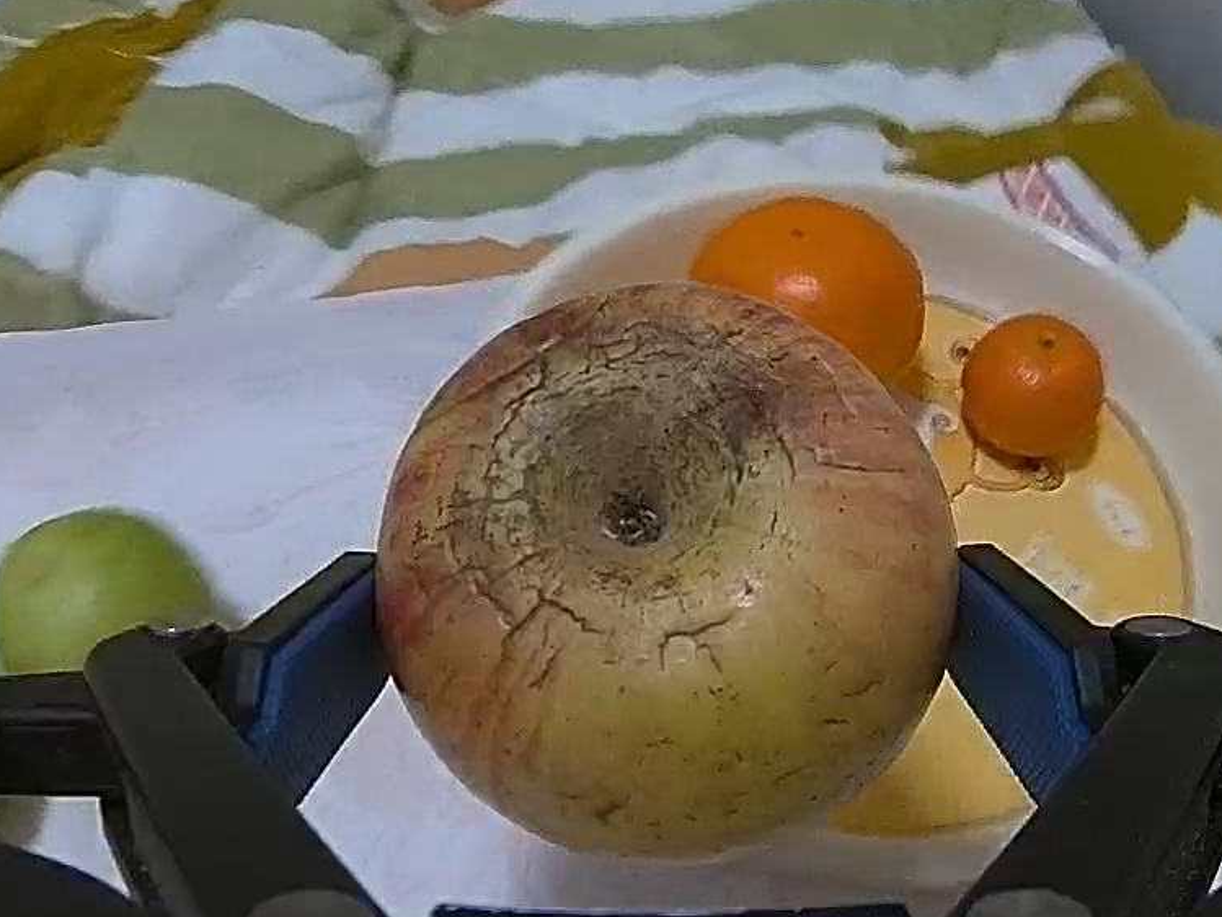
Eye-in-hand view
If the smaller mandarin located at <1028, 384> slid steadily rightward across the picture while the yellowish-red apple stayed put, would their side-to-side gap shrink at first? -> no
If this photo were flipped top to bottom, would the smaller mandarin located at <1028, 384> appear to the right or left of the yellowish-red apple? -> right
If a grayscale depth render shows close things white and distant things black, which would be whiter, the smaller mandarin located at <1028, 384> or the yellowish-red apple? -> the yellowish-red apple
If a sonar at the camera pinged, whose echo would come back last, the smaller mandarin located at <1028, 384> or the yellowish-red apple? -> the smaller mandarin
